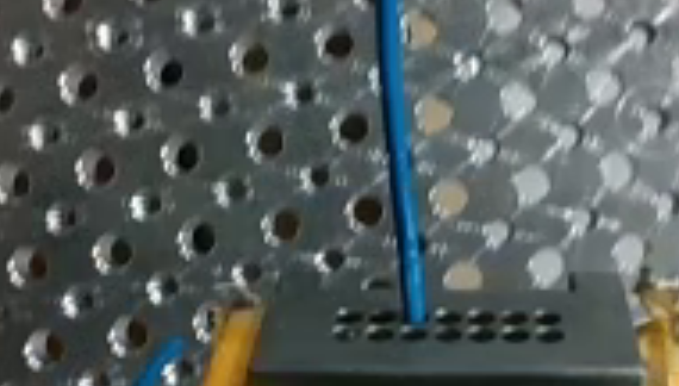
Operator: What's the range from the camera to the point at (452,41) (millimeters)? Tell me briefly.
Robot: 252 mm from the camera.
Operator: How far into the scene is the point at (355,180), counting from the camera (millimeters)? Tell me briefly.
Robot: Maybe 253 mm.
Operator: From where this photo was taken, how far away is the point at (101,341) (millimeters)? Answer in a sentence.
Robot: That's 259 mm.
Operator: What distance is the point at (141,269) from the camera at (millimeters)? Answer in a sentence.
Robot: I'd estimate 258 mm.
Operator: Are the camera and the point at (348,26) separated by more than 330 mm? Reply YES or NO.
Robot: NO
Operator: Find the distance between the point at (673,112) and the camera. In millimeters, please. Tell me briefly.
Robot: 246 mm or so.
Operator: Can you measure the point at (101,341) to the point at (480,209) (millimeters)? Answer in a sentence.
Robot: My estimate is 95 mm.
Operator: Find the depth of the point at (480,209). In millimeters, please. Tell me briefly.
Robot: Maybe 250 mm.
